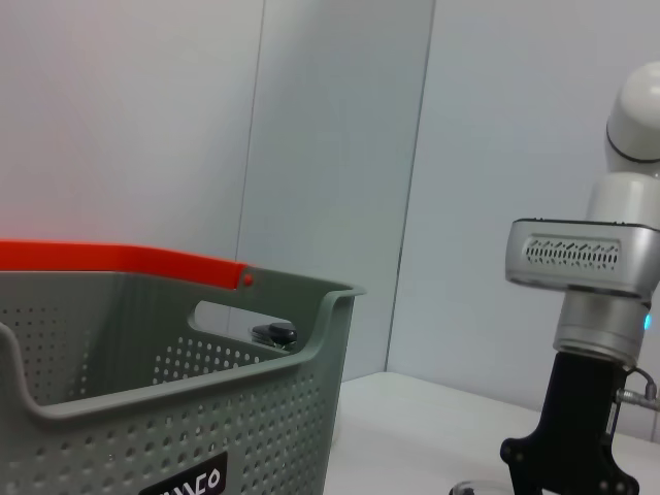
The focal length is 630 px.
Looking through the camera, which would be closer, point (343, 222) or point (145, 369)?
point (145, 369)

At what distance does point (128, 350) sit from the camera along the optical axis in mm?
546

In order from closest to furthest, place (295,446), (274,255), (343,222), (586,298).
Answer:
(295,446) < (586,298) < (274,255) < (343,222)

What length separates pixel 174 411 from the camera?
285mm

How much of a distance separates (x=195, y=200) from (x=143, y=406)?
39.0 centimetres

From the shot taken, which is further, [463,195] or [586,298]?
[463,195]

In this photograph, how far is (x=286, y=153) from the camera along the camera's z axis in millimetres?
744

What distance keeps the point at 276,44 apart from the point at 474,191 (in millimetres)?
401

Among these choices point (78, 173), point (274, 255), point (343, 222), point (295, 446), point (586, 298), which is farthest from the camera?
point (343, 222)

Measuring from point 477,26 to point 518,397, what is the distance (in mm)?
558

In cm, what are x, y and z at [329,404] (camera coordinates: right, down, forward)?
(0.4, 10.1, 41.5)

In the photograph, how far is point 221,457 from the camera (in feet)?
1.041

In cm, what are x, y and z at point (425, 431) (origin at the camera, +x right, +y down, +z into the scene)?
(12.0, 21.3, 74.5)

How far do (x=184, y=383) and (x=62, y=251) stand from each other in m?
0.274

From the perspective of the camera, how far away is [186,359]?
535 millimetres

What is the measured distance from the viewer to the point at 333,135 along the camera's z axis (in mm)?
819

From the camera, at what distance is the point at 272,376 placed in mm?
348

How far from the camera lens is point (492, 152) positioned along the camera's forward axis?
0.943 m

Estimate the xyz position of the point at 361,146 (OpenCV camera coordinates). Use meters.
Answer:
(0.053, -0.146, 0.876)

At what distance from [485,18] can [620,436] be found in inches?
24.58

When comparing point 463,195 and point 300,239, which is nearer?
point 300,239

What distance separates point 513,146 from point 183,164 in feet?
1.720

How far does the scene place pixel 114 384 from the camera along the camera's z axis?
21.31 inches
